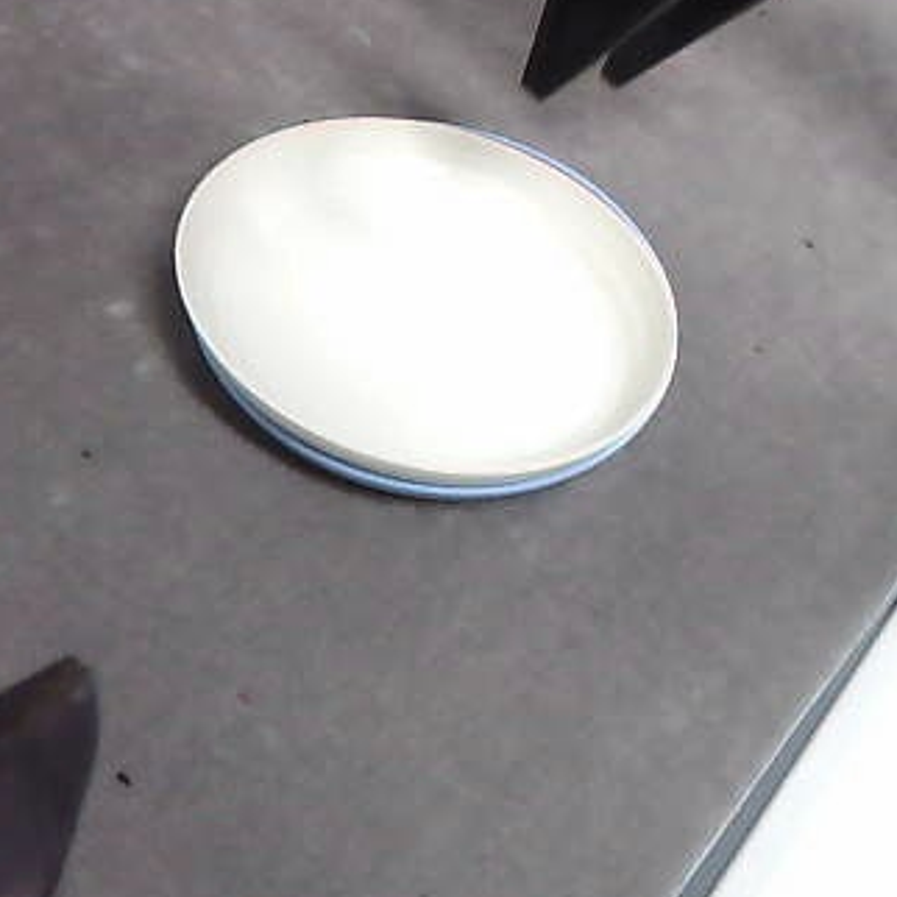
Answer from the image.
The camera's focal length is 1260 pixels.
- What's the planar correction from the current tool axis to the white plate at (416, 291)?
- Left by 0.066 metres, then down by 0.080 metres.
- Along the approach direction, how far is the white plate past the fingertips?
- About 0.410 metres.
